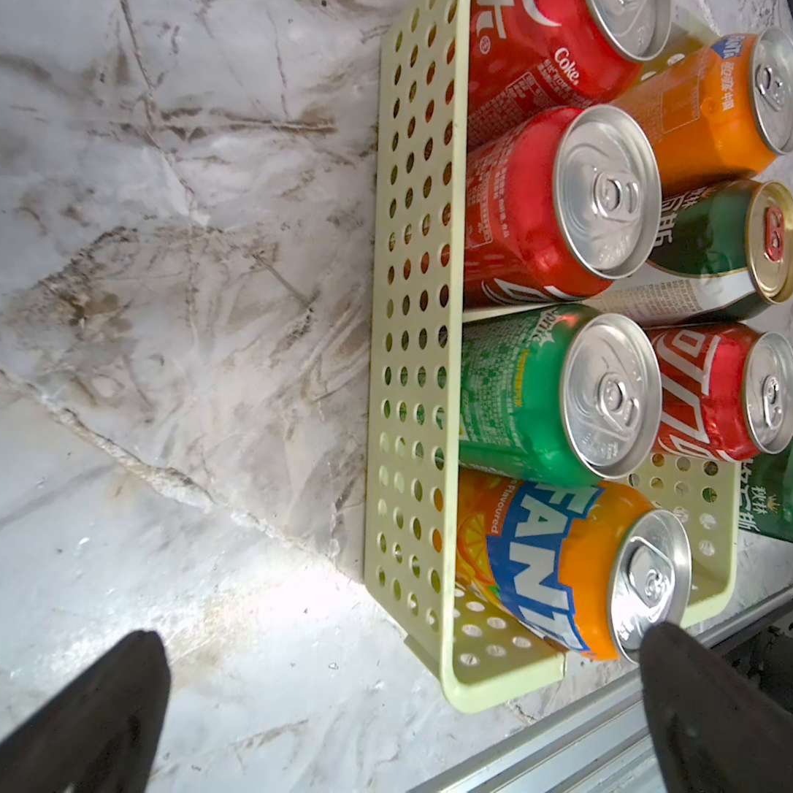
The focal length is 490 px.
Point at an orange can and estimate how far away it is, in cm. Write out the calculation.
Position in the image: (719, 109)
Edges: (692, 53), (758, 173)
Apparent size = √((758 − 692)² + (173 − 53)²) = 137 px
True size ≈ 6.1 cm
Distance from the camera = focal length × true size / apparent size = 490 × 6.1 / 137 = 21.8 cm
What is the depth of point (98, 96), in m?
0.191
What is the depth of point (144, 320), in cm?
20.1
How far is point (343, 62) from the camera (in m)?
0.243
